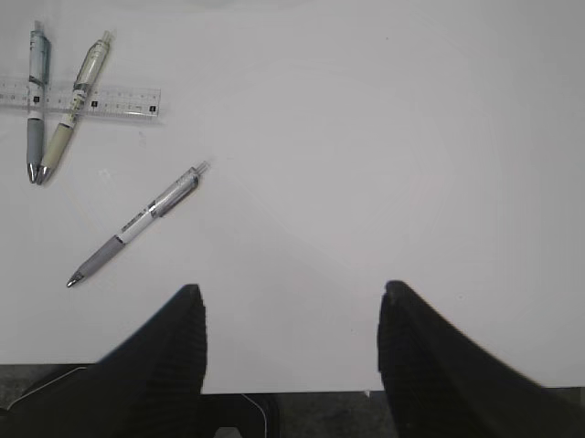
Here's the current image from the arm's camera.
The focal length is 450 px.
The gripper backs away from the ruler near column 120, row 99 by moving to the right.
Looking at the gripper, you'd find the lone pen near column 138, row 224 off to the left in this shot.
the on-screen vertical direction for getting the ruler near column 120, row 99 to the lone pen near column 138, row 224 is down
